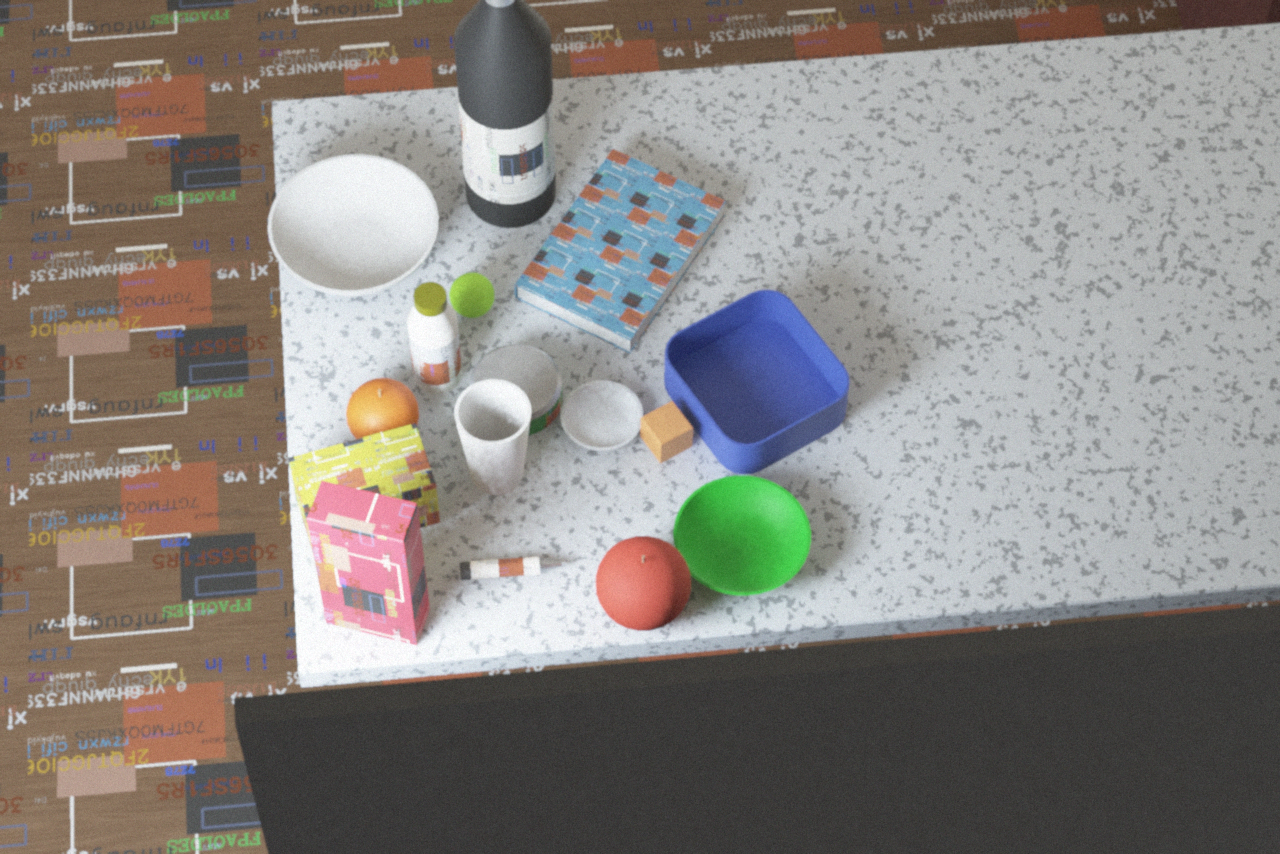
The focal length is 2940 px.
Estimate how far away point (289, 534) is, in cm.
354.9
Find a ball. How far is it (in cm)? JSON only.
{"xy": [471, 295], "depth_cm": 273.9}
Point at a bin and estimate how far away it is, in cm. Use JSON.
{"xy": [756, 381], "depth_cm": 273.4}
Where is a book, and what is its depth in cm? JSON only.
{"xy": [620, 250], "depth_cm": 278.6}
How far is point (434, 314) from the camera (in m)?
2.629
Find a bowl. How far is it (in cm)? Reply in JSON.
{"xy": [601, 415], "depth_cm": 271.2}
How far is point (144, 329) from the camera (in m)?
3.703
